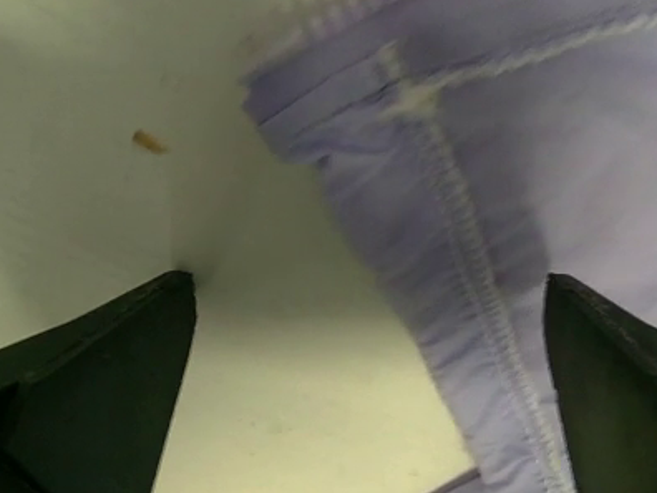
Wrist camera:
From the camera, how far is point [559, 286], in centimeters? roughly 13.1 centimeters
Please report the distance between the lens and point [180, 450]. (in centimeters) roughly 20.4 centimeters
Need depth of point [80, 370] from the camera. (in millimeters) roughly 102 millimeters
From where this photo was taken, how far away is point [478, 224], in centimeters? roughly 13.8 centimeters
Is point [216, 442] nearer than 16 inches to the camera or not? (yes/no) yes
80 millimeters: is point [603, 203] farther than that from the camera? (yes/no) yes
